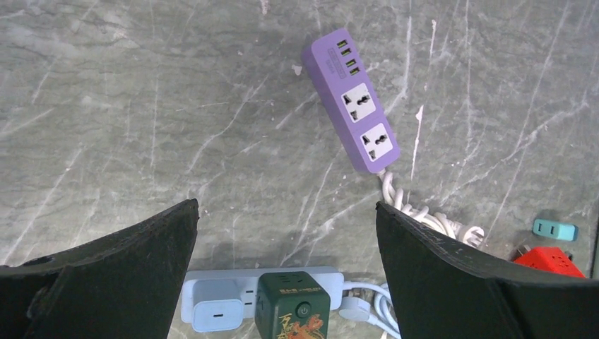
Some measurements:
If rows were numbered upward starting from the bottom edge, which of the red cube adapter or the purple socket block near 329,56 would be in a higher-numbered row?
the purple socket block

From the camera's view, does putting your hand on the left side of the purple socket block near 329,56 and pushing move the purple socket block near 329,56 toward the red cube adapter?
yes

If a tool must reach the purple socket block near 329,56 from the side facing the red cube adapter, is that left or right, from the camera's view?
right

If pixel rows were numbered from the bottom of the photo upward, which of the purple socket block near 329,56 or the red cube adapter would sit on a lower-numbered row?
the red cube adapter

